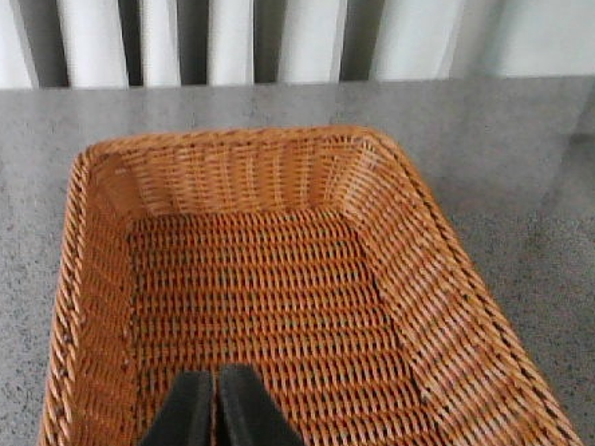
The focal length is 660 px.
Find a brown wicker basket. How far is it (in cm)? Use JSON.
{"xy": [295, 252], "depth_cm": 47.4}
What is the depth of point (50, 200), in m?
0.536
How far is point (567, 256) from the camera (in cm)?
49.8
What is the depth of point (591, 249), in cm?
50.4
